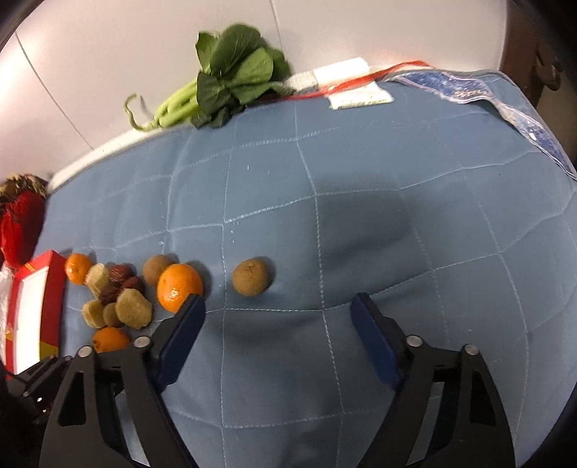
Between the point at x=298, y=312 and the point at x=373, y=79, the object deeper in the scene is the point at x=373, y=79.
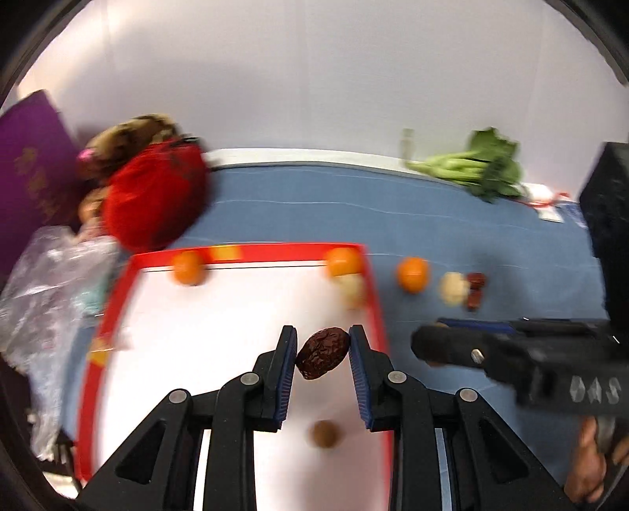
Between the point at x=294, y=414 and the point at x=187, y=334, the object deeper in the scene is the point at x=187, y=334.
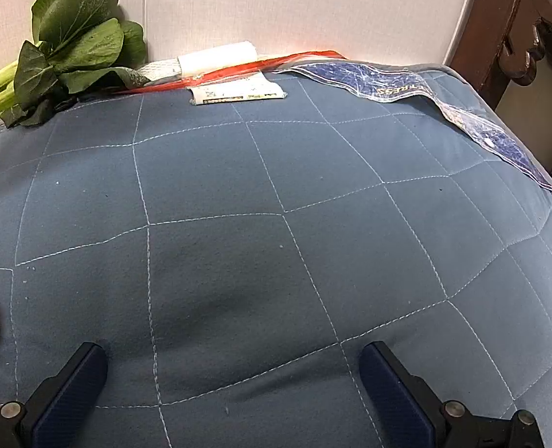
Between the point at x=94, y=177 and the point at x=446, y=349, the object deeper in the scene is the point at x=94, y=177.
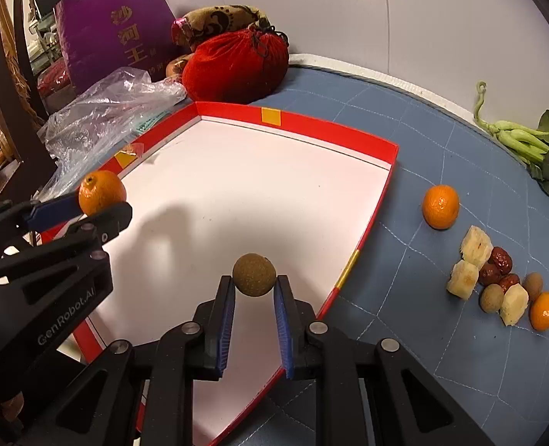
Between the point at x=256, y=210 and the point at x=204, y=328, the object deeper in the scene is the point at x=256, y=210.
